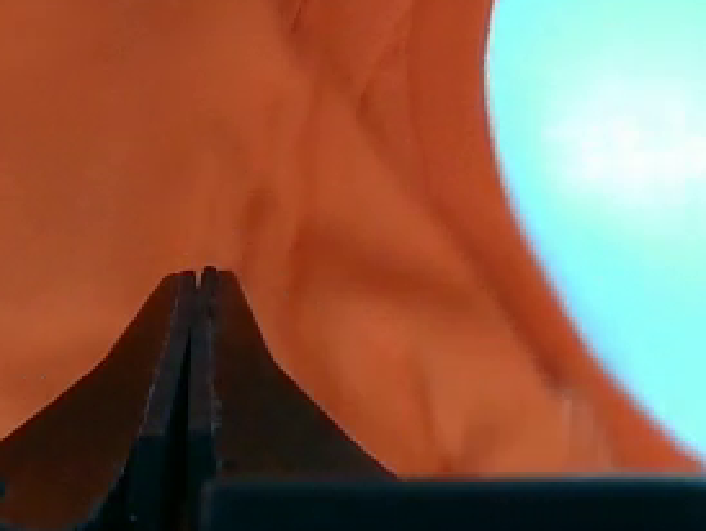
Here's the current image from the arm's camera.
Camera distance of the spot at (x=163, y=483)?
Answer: The depth is 7.8 cm.
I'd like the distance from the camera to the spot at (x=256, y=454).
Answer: Somewhere near 8.4 cm.
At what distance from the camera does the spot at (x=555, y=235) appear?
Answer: 22.8 cm, roughly.
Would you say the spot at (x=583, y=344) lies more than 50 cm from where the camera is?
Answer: no
